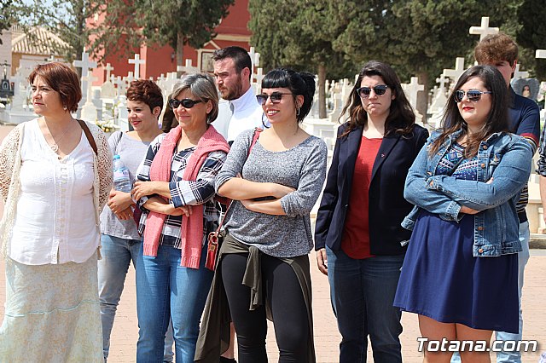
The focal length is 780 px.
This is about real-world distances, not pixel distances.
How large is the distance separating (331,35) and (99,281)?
3421 centimetres

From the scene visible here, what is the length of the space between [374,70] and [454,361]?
1989 mm

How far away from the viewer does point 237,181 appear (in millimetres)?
4297

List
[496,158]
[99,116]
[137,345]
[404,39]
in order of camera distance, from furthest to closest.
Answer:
[404,39] > [99,116] > [137,345] > [496,158]

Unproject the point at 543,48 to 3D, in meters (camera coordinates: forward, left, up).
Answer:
(28.45, -9.88, 4.89)

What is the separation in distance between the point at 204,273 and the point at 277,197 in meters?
0.67

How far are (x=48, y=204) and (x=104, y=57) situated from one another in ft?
153

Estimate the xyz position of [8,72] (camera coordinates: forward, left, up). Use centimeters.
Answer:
(7112, 2416, 995)

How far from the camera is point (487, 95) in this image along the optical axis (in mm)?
4020

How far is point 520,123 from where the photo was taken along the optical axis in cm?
462

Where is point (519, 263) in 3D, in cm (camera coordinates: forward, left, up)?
(479, -152, -51)

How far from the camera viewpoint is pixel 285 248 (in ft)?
14.0

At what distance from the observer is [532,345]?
5695 mm

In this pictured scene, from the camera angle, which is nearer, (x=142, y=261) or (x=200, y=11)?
(x=142, y=261)

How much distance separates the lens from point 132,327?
249 inches

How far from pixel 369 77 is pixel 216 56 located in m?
1.32

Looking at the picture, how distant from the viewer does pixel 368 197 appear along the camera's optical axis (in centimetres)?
442

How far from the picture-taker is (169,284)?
4605mm

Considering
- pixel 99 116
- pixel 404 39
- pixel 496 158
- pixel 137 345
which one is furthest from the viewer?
pixel 404 39

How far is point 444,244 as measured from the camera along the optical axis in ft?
13.1

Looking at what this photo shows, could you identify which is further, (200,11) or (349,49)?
(200,11)

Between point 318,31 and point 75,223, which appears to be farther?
point 318,31

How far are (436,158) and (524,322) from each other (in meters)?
3.36
